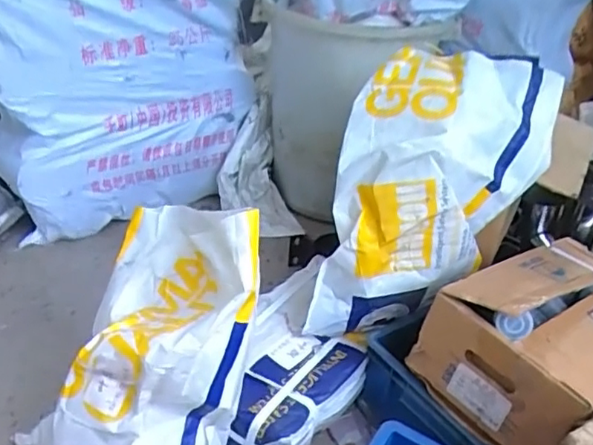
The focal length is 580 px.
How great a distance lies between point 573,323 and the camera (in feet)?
2.489

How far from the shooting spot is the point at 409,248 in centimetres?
85.0

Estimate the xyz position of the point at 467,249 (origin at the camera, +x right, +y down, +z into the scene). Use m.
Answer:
(0.266, 0.042, 0.902)

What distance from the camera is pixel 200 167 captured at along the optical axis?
4.339 ft

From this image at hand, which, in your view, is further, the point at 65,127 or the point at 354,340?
the point at 65,127

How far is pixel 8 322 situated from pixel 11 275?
0.123m

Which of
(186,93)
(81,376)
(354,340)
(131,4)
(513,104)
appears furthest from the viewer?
(186,93)

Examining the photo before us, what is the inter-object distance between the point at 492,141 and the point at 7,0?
2.851 feet

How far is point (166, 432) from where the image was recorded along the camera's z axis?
74.9 centimetres

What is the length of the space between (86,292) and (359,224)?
62.4 cm

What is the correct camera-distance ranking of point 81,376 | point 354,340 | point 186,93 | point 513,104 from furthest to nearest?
1. point 186,93
2. point 354,340
3. point 513,104
4. point 81,376

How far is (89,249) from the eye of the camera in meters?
1.286

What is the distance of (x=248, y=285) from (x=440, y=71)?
465mm

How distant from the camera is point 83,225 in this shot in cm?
130.8

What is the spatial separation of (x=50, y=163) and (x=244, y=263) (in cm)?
70.2

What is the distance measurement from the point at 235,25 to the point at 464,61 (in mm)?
648

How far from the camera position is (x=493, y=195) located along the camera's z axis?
2.791 ft

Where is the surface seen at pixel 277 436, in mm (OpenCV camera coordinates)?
(-25, 284, 771)

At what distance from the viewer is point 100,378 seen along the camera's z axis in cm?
73.0

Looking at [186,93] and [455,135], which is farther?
[186,93]

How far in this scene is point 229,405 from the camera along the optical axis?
748 mm

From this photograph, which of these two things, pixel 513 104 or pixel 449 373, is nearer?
pixel 449 373

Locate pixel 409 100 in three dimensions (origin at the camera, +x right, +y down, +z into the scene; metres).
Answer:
(0.163, -0.176, 0.842)
